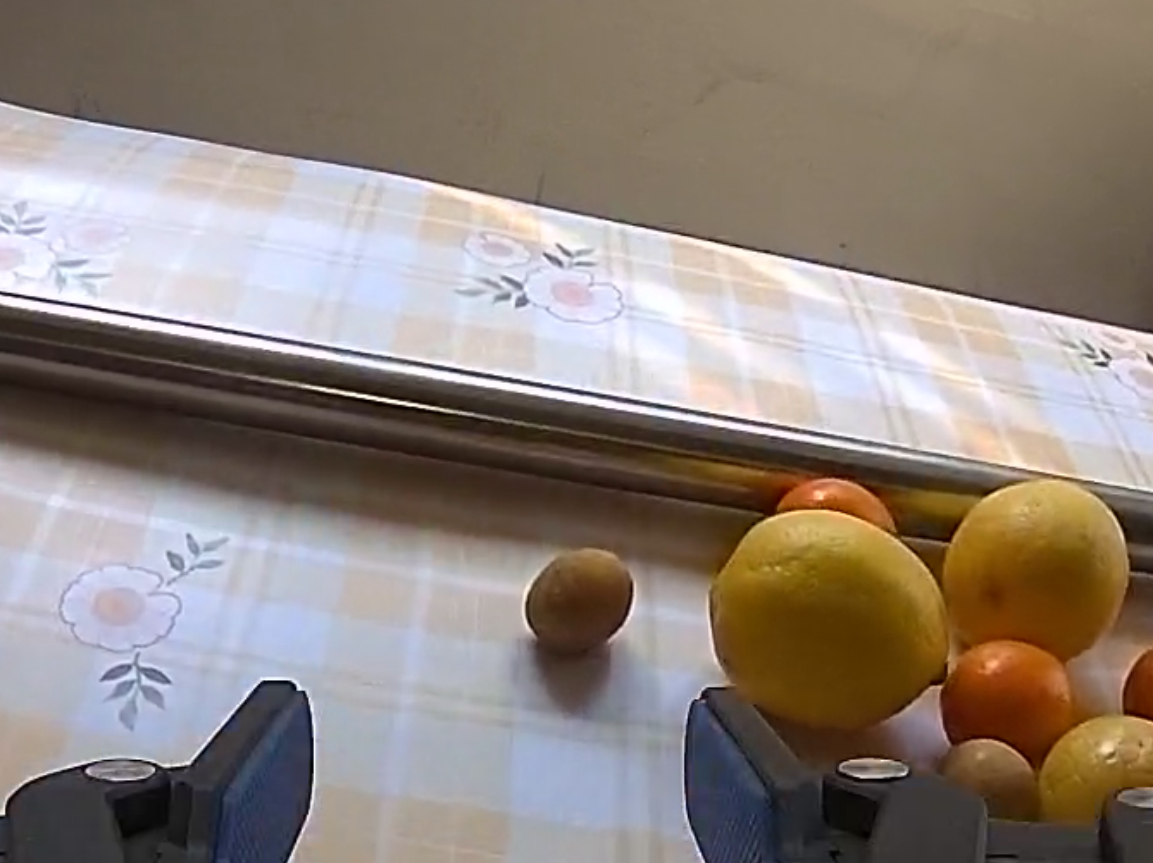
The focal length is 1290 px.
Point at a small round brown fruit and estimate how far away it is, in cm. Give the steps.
Location: (578, 600)
Edges: (539, 640), (619, 559)
Apparent span = √((619 - 539)² + (640 - 559)²) = 114 px
Physical span ≈ 3.0 cm
Depth = focal length · physical span / apparent span = 1290 · 3.0 / 114 = 33.9 cm
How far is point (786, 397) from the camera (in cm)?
46.6
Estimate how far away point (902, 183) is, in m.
1.56
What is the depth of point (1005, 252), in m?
1.60
